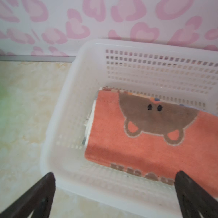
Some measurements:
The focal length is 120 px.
**Alignment to the white basket at column 148, row 46, two components please: lateral and vertical.
A: left 71 mm, up 82 mm
B: right 71 mm, up 82 mm
C: right 71 mm, down 82 mm
D: left 71 mm, down 82 mm**
B

**How distant is the orange towel at column 157, row 151 from the gripper fingertips?
A: 161 mm
B: 315 mm**
A

**How far away along the pointing direction is the white basket at column 148, row 46 from the gripper fingertips?
A: 112 mm
B: 206 mm
C: 380 mm
D: 61 mm**
B

